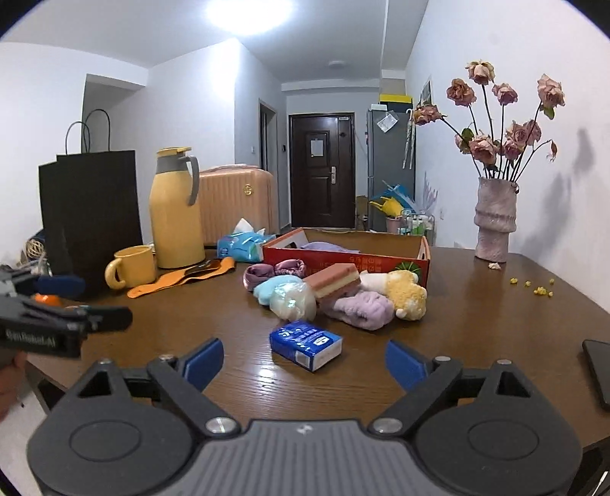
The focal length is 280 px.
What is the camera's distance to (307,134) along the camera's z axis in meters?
4.632

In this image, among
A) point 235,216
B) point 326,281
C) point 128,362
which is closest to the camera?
point 128,362

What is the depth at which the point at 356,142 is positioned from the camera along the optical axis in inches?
178.24

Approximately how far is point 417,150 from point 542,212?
8.056 feet

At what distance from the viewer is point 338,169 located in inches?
186.74

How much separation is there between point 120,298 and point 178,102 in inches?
127.75

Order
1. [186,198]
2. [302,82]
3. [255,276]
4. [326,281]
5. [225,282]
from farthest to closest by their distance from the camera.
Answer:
[302,82] > [186,198] > [225,282] > [255,276] > [326,281]

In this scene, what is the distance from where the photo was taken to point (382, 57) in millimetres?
2672

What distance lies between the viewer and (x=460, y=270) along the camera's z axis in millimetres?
632

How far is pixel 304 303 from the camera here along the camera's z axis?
0.386 m

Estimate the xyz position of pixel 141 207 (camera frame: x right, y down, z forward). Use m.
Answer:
(-2.160, -0.897, 3.194)

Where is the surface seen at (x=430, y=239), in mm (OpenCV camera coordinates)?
(1025, -300, 2175)

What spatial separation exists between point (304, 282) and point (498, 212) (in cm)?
60.4

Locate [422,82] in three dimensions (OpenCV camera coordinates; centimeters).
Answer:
(113.5, -188.4, 211.6)

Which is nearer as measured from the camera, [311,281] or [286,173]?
[311,281]

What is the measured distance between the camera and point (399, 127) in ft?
9.215

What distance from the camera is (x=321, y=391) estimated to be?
0.278 meters

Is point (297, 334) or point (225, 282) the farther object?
point (225, 282)

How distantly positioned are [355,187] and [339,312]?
4746 millimetres

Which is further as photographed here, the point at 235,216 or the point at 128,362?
the point at 235,216

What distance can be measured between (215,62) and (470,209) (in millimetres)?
3068

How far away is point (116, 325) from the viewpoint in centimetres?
16.5

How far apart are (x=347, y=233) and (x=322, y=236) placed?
2.67 inches
